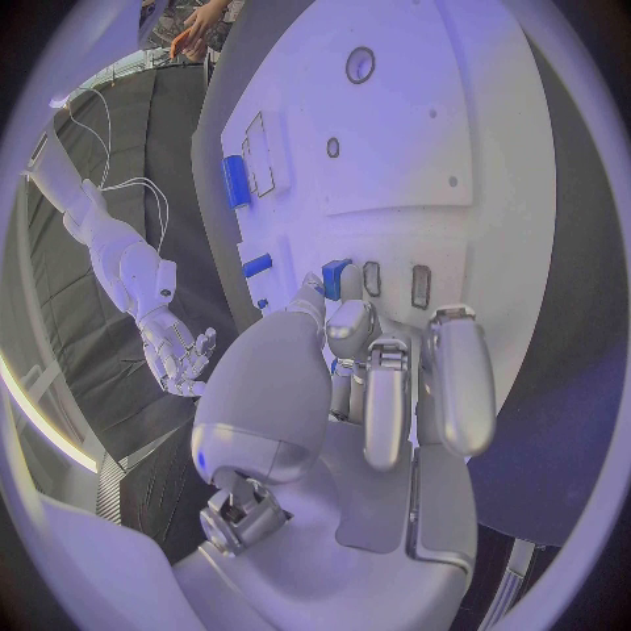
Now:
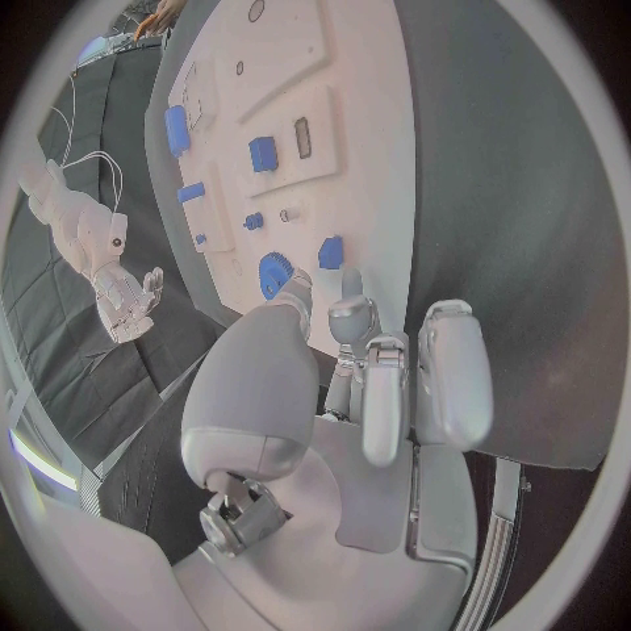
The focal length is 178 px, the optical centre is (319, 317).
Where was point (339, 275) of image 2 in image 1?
hidden
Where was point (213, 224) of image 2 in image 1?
[280, 298]
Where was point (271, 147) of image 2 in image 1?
[377, 277]
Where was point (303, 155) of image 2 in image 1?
[416, 303]
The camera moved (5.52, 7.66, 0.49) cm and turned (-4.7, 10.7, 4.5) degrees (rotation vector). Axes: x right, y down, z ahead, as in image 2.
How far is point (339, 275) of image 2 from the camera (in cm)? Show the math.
Match in image 1: hidden, so can't triangulate
Depth by eye ≈ 16.0 cm
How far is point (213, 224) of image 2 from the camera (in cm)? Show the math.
Match in image 1: (280, 298)
Lens distortion: too large to triangulate
Depth by eye ≈ 22.6 cm
